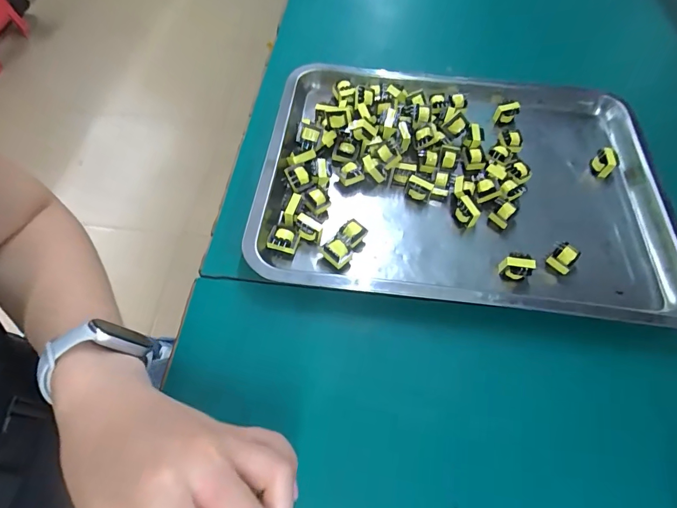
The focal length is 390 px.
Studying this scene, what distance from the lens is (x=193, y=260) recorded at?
6.902ft

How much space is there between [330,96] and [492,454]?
15.72 inches

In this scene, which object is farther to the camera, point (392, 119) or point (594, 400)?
point (392, 119)

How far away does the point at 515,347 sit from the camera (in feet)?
1.04

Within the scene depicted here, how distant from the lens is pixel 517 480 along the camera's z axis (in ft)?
1.06

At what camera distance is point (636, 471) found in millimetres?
296

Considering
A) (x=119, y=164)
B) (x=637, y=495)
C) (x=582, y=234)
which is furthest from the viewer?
(x=119, y=164)

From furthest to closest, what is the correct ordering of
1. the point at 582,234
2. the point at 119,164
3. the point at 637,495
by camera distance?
the point at 119,164, the point at 582,234, the point at 637,495

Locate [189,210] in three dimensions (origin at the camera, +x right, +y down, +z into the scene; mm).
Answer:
(-811, -239, 2137)

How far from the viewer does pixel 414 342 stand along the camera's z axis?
0.33 meters

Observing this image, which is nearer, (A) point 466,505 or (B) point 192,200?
(A) point 466,505

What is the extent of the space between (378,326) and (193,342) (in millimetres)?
154

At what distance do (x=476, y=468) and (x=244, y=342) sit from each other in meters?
0.22

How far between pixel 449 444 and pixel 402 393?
5.9cm

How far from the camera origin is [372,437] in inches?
13.13

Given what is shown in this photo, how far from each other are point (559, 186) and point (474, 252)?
13.1 cm

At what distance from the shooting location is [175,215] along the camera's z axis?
7.095 ft

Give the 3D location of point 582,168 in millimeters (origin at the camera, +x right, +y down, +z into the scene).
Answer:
(259, -91, 417)

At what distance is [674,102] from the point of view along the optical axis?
804 mm

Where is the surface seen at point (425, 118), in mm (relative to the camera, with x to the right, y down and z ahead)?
(89, -139, 402)

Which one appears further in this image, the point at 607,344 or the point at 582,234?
the point at 582,234

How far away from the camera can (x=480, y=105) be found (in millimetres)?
451

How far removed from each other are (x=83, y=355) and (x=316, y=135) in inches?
10.49
